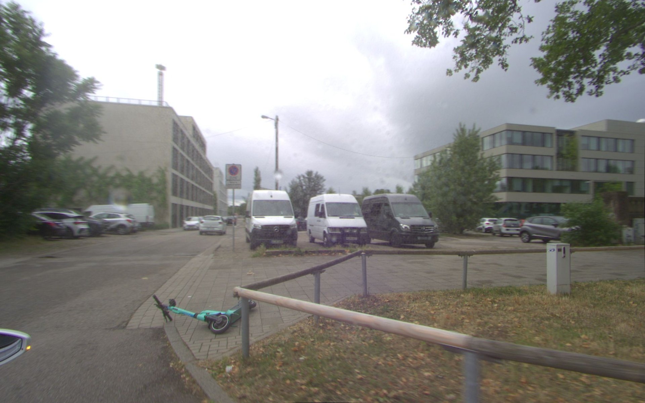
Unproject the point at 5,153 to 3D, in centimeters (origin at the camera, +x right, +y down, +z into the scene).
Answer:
(-1259, -207, 1307)

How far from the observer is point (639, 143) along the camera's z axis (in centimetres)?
6045

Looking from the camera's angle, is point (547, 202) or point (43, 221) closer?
point (43, 221)

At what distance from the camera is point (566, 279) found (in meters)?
6.01

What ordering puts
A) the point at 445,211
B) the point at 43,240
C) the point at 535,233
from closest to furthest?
the point at 43,240 → the point at 535,233 → the point at 445,211

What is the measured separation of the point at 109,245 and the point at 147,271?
8134 millimetres

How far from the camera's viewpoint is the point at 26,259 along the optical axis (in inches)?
403

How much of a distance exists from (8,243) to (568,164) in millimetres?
71094

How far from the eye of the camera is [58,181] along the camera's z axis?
13.7 metres

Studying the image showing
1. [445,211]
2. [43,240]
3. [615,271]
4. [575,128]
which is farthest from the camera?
[575,128]

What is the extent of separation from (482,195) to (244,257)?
21.1m

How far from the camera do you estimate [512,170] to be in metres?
54.4

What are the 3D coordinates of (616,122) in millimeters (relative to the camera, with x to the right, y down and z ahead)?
(58439, -16391, 65592)

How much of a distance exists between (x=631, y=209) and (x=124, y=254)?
22186 millimetres

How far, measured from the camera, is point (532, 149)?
55276mm

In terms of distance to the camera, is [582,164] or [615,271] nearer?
[615,271]

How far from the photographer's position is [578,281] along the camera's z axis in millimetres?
7478

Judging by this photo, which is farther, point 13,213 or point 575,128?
point 575,128

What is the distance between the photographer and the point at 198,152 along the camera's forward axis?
62.6 meters

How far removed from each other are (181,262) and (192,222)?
1121 inches

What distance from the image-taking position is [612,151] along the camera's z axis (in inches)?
2329

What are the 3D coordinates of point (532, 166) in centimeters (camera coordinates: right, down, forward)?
(3663, -698, 5766)

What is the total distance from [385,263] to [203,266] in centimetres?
529
